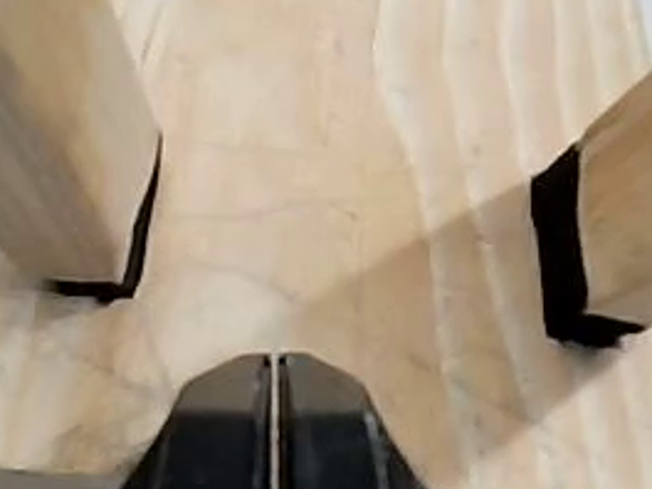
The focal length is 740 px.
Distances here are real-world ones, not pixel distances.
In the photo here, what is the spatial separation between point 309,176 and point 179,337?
36 millimetres

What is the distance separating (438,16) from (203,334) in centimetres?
8.1

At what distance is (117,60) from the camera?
0.095 m

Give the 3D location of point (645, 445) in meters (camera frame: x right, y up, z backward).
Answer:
(0.050, -0.032, -0.122)

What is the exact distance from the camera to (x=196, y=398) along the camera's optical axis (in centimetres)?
8.2

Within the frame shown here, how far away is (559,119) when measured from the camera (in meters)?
0.143

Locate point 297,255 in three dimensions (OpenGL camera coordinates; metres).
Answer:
(-0.005, -0.002, -0.118)

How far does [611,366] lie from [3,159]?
95mm

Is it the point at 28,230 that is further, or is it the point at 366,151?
the point at 366,151

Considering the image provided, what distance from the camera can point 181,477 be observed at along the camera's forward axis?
2.63 inches

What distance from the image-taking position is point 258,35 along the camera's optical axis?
0.140 meters

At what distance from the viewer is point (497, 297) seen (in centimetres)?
12.1

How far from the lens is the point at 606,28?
0.157m

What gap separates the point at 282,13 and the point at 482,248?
2.31 inches

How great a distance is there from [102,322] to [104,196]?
0.077 feet

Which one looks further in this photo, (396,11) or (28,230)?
(396,11)

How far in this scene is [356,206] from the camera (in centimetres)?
12.5

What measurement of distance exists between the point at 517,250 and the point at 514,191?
12mm

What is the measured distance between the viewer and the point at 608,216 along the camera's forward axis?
0.399 feet

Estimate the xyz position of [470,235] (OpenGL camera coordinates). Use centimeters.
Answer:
(2.3, 0.1, -12.6)
